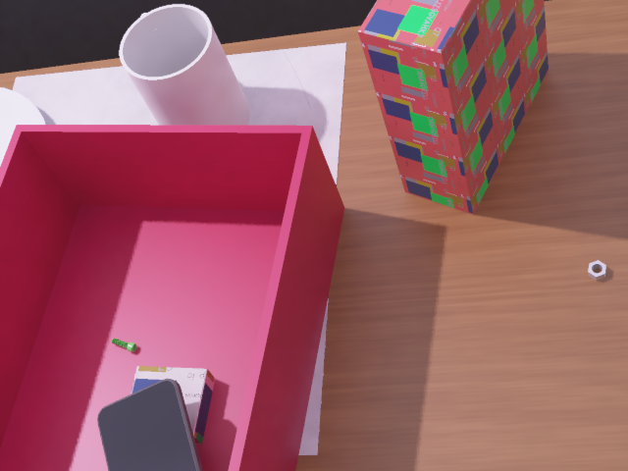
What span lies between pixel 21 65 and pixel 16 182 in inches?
22.45

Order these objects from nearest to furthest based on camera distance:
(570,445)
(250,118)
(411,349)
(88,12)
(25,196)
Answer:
(570,445)
(411,349)
(25,196)
(250,118)
(88,12)

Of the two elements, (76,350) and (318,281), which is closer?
(318,281)

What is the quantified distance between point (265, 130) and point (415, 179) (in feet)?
0.454

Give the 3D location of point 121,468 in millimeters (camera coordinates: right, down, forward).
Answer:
(-144, 175, 769)

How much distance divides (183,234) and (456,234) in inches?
9.49

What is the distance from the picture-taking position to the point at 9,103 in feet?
3.368

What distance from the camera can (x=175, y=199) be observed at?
0.913 meters

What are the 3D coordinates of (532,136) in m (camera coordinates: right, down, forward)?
(0.187, -0.085, 0.880)

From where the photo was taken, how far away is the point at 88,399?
847mm

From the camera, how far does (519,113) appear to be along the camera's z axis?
877mm

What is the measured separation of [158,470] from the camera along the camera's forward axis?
757 millimetres

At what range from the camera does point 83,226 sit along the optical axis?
0.941 metres

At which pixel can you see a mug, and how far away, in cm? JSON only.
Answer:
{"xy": [191, 86], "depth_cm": 87.4}

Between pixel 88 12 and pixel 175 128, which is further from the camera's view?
pixel 88 12

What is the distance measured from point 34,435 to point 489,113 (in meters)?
0.451

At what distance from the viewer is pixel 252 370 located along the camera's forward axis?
0.693 m

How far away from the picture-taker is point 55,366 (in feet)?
2.858
